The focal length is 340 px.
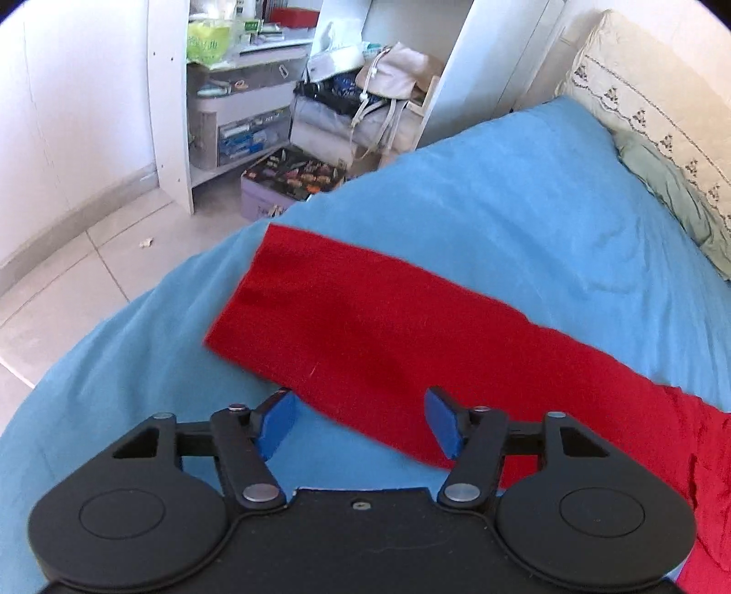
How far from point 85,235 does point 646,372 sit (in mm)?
1186

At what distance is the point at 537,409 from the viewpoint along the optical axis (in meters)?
0.178

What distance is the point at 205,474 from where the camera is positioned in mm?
128

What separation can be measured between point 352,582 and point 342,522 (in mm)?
15

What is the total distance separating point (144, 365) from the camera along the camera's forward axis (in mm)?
149

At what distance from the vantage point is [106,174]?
0.653 metres

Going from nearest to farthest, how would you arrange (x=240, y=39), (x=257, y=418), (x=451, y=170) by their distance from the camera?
1. (x=257, y=418)
2. (x=451, y=170)
3. (x=240, y=39)

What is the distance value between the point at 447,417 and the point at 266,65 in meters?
0.748

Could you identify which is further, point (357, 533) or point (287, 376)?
point (287, 376)

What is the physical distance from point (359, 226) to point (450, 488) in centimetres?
19.0

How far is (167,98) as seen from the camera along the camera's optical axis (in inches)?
20.97

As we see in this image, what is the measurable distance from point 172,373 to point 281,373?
57 millimetres

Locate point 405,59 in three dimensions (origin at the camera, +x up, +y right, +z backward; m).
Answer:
(0.520, 0.085, -0.543)

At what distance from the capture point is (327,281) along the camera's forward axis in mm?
189

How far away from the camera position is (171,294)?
0.178 m

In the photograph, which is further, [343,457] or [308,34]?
[308,34]

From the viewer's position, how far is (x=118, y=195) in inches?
28.54

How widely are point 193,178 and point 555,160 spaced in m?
0.768

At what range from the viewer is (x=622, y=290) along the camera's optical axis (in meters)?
0.312

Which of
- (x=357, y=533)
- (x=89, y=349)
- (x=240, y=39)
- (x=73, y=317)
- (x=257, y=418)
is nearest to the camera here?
(x=357, y=533)

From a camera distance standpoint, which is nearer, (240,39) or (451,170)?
(451,170)

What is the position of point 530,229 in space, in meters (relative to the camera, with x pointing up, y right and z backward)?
(0.082, 0.157, -0.286)

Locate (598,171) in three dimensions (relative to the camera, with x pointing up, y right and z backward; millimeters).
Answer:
(284, 460, -506)
